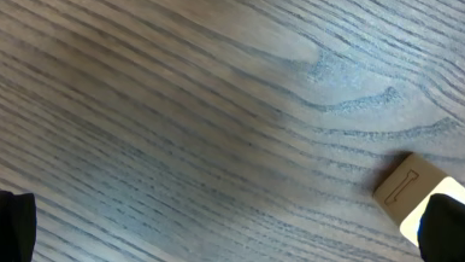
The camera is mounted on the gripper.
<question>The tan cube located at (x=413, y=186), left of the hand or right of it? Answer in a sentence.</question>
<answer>Relative to the end effector, the tan cube located at (x=413, y=186) falls on the right.</answer>
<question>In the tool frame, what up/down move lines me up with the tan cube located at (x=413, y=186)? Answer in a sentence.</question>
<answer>The up/down offset of the tan cube located at (x=413, y=186) from the tool axis, in the gripper's frame, is 4.0cm down.</answer>
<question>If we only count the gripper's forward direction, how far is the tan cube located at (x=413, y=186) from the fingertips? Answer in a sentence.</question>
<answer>The approach depth from the fingertips to the tan cube located at (x=413, y=186) is about 5.5cm.</answer>
